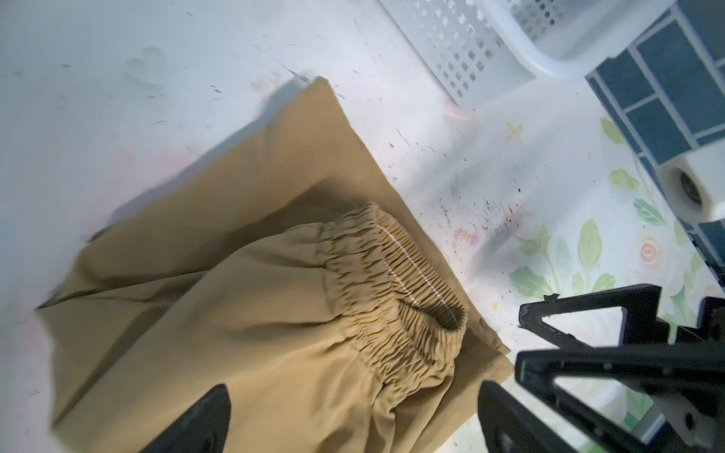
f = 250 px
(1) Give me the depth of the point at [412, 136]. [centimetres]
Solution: The camera is 25.1 centimetres from the point at [412, 136].
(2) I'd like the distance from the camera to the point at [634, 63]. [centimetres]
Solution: Looks like 29.3 centimetres.
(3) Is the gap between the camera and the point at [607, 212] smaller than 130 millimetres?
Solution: nope
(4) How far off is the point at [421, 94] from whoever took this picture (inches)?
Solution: It's about 10.0 inches away.
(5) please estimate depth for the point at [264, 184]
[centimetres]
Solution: Roughly 20.5 centimetres from the viewpoint.
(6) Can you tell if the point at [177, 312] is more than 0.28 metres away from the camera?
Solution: nope
